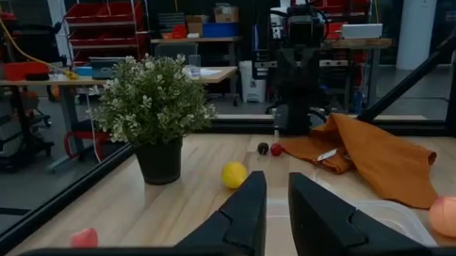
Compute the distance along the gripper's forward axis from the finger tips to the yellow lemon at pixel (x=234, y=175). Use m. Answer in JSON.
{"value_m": 0.35}
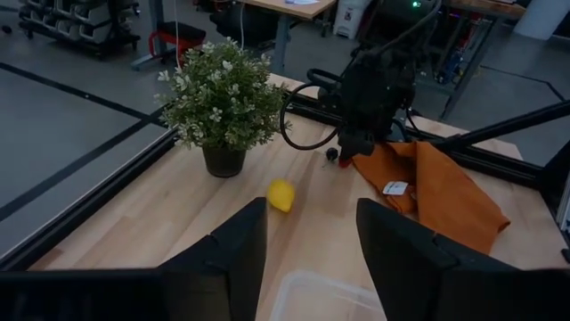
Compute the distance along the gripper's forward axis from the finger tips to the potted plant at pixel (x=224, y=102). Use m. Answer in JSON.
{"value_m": 0.29}
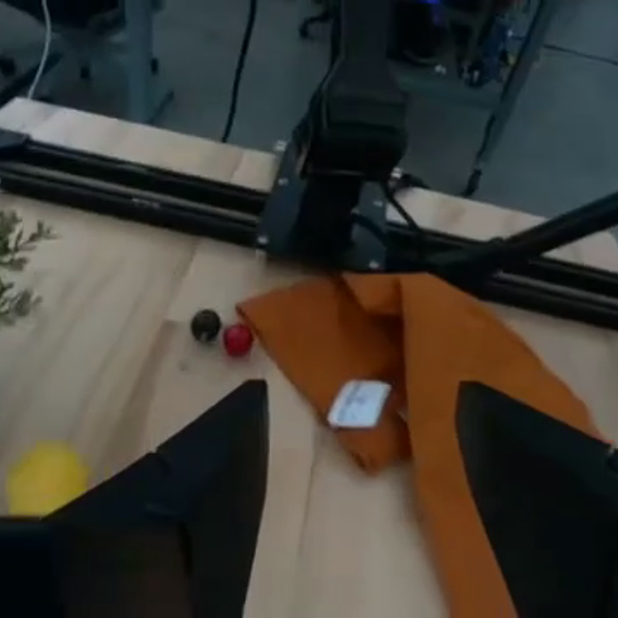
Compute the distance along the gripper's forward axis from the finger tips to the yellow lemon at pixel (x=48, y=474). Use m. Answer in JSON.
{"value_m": 0.17}
